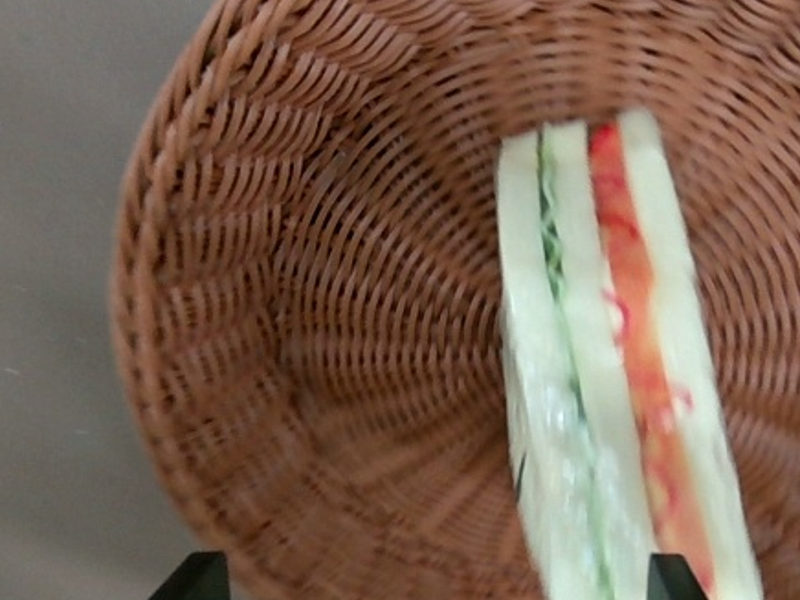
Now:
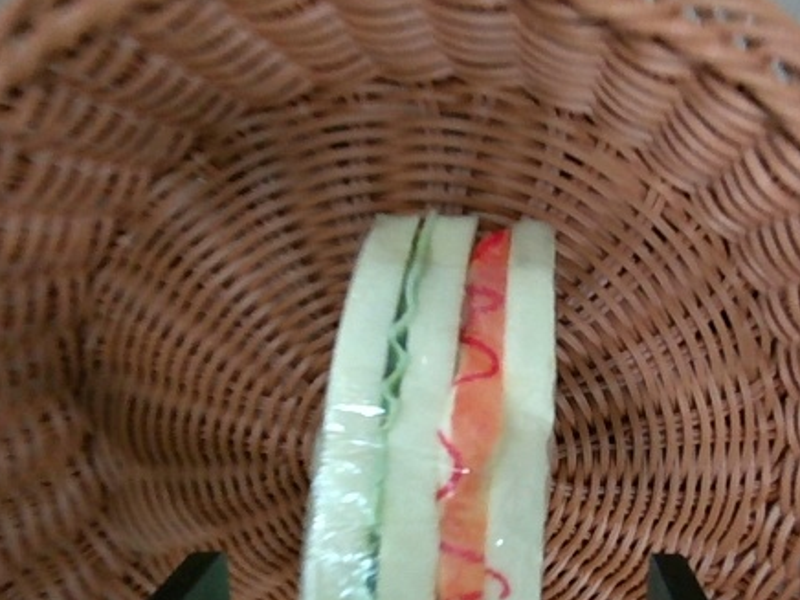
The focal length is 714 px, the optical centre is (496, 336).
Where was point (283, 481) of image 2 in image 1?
[463, 393]
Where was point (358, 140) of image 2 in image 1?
[466, 84]
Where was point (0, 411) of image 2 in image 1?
[230, 384]
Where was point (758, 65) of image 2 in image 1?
out of view
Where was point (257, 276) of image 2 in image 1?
[408, 221]
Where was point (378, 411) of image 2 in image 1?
[550, 289]
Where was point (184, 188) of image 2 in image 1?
[330, 164]
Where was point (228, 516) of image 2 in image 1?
[422, 435]
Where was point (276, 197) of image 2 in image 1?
[408, 151]
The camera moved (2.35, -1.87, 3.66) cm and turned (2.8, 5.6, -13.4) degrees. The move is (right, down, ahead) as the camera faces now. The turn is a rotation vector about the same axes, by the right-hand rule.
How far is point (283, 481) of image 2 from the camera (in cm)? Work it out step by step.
Same point in image 1: (463, 393)
Lens distortion: small
With the camera's turn undone = (463, 393) rotated by (-2.8, -5.6, 13.4) degrees = (376, 411)
Shift in x = 376 - 283 = 93 px
Pixels from centre = 376 - 496 = -120 px
Depth = (focal length * move right - pixels from centre * move ahead) / shift = (714 * 2.35 - (-120) * 3.66) / 93 = (1677.9 - (-439.2)) / 93 = 2117.1 / 93 = 22.8 cm
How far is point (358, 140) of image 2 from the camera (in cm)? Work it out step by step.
Same point in image 1: (466, 84)
Lens distortion: small
With the camera's turn undone = (466, 84) rotated by (-2.8, -5.6, 13.4) degrees = (452, 113)
Shift in x = 452 - 358 = 94 px
Pixels from centre = 452 - 496 = -44 px
Depth = (focal length * move right - pixels from centre * move ahead) / shift = (714 * 2.35 - (-44) * 3.66) / 94 = (1677.9 - (-161.04)) / 94 = 1838.94 / 94 = 19.6 cm
